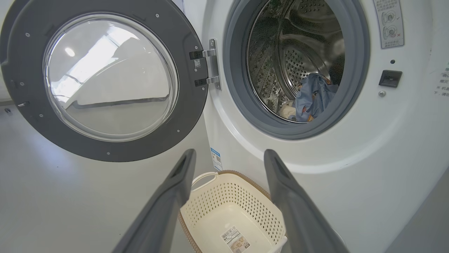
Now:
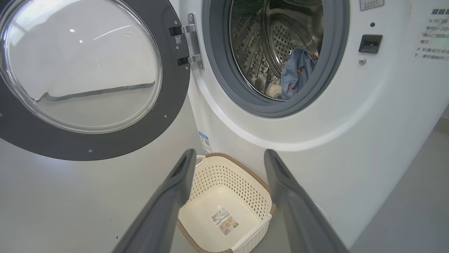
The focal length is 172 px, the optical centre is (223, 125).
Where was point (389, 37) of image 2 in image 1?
[409, 74]
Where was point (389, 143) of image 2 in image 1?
[409, 172]
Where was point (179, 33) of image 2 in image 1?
[200, 56]
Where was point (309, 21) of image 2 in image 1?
[322, 47]
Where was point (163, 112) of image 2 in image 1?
[177, 127]
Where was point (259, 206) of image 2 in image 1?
[272, 227]
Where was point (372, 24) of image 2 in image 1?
[392, 61]
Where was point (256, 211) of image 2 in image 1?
[267, 232]
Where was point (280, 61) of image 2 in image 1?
[291, 82]
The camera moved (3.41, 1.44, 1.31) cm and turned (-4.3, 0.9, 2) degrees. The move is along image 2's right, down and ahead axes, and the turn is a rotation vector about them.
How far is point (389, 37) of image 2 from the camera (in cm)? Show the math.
Match in image 1: (409, 74)
Lens distortion: too large to triangulate
Estimated depth ≈ 18.6 cm
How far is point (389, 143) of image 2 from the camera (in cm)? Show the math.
Match in image 1: (409, 172)
Lens distortion: too large to triangulate
Estimated depth ≈ 22.0 cm
